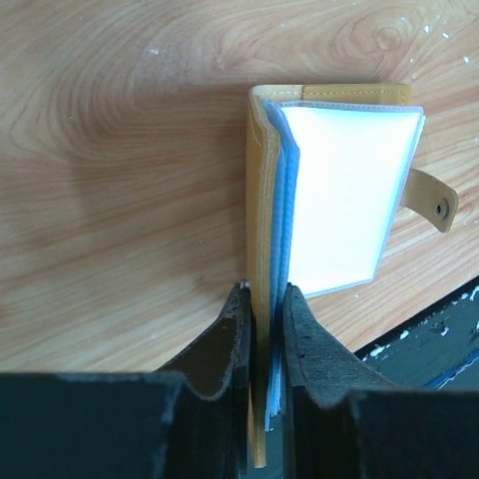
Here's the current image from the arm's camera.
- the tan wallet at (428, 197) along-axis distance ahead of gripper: 0.067 m.
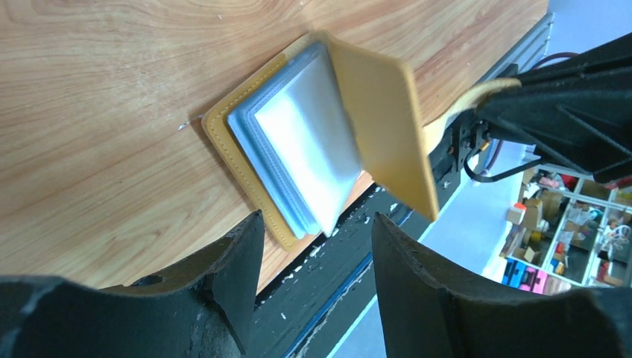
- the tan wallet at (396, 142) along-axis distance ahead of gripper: 0.040 m.
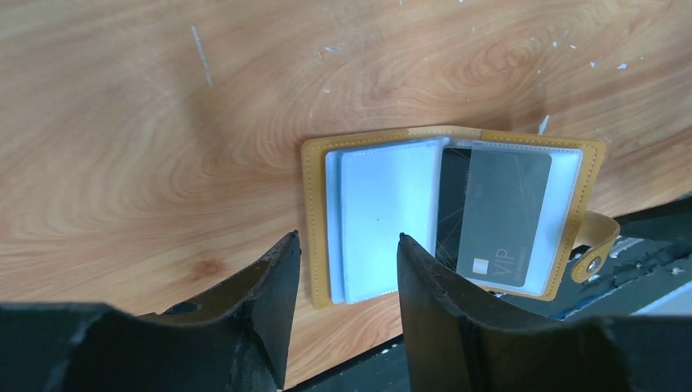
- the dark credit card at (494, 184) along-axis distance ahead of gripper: 0.047 m.
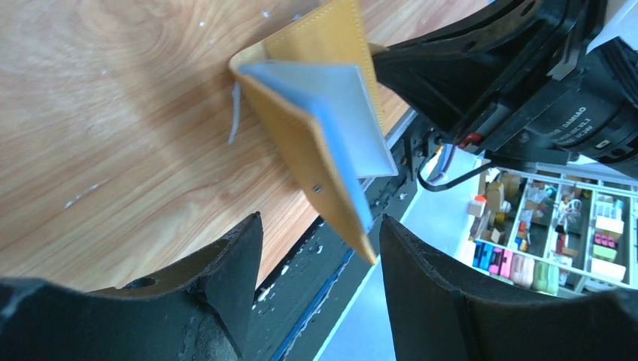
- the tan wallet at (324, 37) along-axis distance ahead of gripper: 0.095 m.
